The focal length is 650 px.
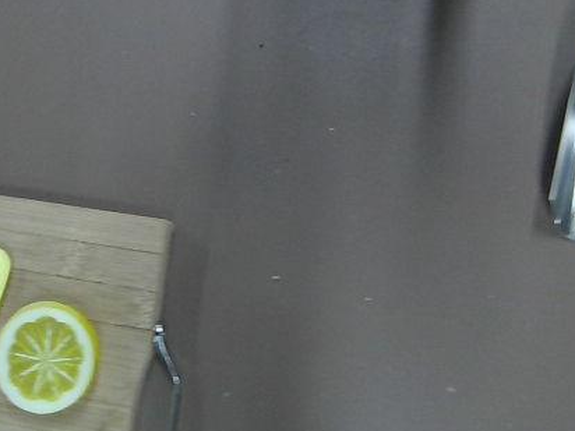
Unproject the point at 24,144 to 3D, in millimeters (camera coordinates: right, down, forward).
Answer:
(-166, -45, 400)

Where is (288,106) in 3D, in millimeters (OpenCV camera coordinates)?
(0, -66, 392)

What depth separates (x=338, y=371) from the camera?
377 mm

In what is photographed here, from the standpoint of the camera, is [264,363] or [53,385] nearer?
[53,385]

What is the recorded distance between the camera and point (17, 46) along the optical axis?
40.6cm

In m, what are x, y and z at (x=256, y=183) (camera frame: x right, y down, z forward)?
(-0.019, -0.019, 0.389)

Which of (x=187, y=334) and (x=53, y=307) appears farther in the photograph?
(x=187, y=334)

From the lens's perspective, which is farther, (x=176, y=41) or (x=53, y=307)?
(x=176, y=41)

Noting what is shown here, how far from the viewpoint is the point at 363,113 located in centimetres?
38.9

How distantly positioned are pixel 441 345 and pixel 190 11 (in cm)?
25.2

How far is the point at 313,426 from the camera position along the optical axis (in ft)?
1.229

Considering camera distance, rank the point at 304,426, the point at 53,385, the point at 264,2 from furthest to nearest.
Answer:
the point at 264,2
the point at 304,426
the point at 53,385

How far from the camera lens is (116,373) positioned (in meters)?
0.366

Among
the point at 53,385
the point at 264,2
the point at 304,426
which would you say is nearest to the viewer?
the point at 53,385

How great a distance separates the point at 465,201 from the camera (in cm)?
38.2

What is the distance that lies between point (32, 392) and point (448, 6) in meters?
0.330

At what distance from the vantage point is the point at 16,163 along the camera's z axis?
1.309 feet

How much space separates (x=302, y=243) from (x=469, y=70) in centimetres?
14.3

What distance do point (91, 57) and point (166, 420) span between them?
0.228m

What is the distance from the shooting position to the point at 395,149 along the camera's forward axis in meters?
0.386

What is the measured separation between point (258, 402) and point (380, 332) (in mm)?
82

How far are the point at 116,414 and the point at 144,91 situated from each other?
0.638ft

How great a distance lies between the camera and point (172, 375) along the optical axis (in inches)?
14.78
